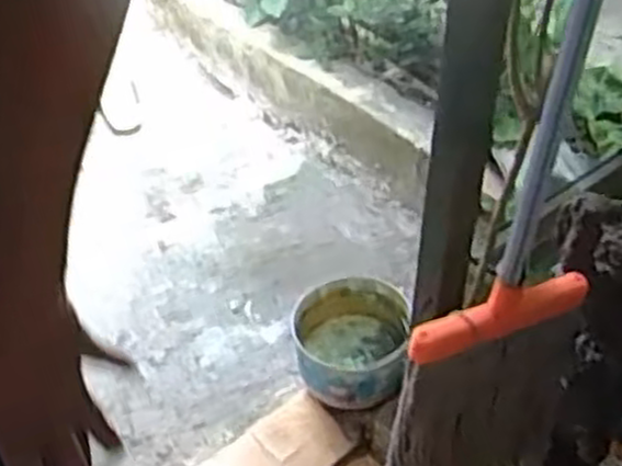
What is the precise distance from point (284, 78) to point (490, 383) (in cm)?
118.9

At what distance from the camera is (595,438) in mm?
1076

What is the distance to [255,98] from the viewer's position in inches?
79.22

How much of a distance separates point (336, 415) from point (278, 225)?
55.5 cm

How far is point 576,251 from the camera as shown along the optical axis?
948mm

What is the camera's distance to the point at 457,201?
0.925 meters

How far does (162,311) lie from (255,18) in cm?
80.6

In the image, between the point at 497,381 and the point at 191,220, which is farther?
the point at 191,220

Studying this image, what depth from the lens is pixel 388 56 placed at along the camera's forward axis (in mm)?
1903

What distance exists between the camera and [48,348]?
496 mm

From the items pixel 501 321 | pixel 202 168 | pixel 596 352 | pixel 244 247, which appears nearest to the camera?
pixel 501 321

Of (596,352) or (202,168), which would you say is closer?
(596,352)

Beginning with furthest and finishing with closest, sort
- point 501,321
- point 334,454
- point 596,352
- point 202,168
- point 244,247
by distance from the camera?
point 202,168 → point 244,247 → point 334,454 → point 596,352 → point 501,321

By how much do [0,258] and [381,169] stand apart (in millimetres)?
1358

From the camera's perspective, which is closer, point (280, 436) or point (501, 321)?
point (501, 321)

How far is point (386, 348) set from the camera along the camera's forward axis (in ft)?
4.242

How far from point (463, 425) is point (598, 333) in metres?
0.202

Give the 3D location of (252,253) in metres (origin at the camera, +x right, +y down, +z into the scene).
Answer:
(-0.114, 0.041, 1.698)

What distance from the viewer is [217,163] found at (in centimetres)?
188.4

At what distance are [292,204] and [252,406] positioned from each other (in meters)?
0.583

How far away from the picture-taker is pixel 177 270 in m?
1.627

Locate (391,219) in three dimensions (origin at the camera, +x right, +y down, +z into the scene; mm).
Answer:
(165, -27, 1758)

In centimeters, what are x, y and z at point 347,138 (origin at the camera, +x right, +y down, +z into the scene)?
(7.8, -20.1, 183.7)
